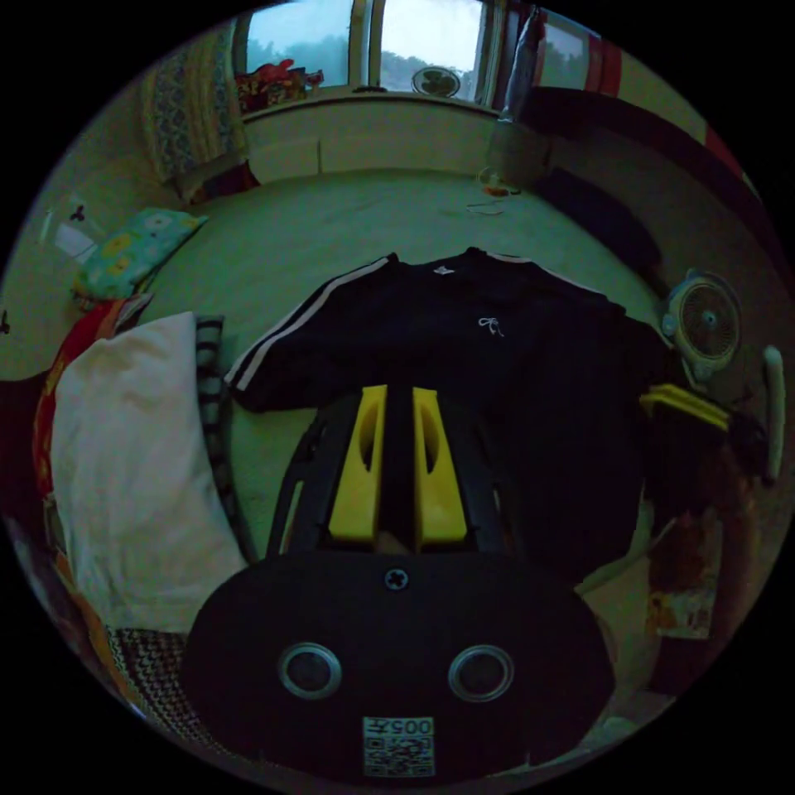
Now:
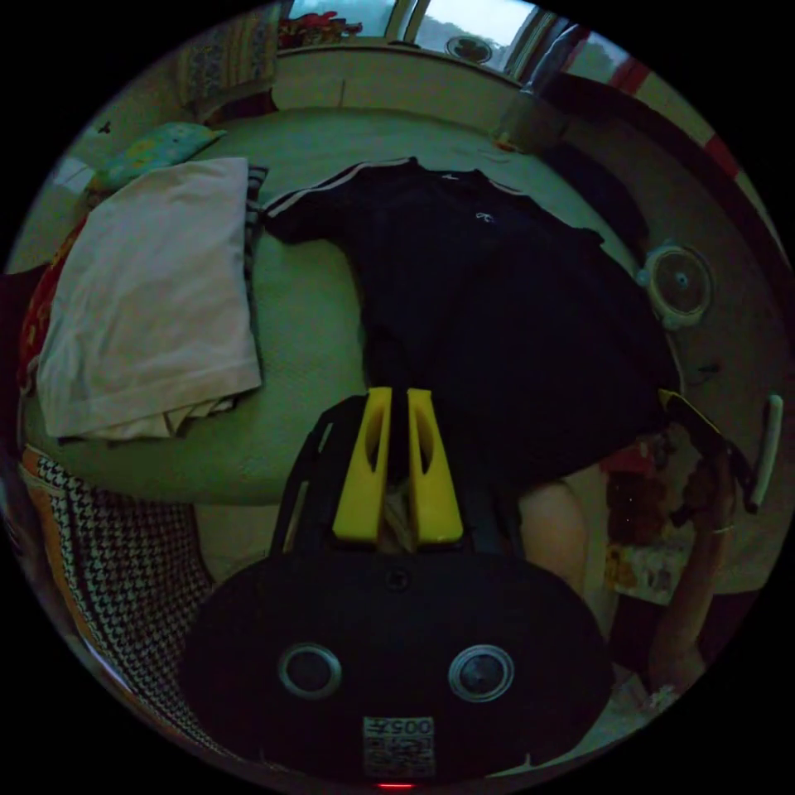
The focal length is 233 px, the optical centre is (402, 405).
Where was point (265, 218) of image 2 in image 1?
[233, 390]
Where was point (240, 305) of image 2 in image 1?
[228, 546]
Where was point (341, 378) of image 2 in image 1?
hidden
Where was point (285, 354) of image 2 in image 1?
hidden
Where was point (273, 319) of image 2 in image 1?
[266, 538]
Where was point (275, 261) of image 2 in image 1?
[253, 460]
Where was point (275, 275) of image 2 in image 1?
[256, 481]
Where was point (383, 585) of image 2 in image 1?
on the gripper
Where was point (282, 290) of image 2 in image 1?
[268, 503]
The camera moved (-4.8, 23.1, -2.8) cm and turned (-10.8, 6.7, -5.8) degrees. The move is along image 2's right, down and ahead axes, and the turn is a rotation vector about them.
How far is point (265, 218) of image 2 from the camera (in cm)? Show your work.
Match in image 1: (233, 390)
Lens distortion: too large to triangulate
Depth: about 28.6 cm
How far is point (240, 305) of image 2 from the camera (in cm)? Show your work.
Match in image 1: (228, 546)
Lens distortion: too large to triangulate
Depth: about 22.9 cm
